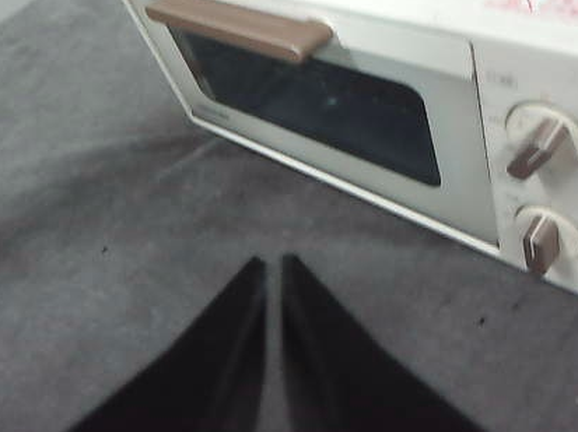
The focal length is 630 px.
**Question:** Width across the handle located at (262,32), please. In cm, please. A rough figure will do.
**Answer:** Around 2 centimeters

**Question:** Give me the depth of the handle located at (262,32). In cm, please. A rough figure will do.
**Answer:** Around 34 centimeters

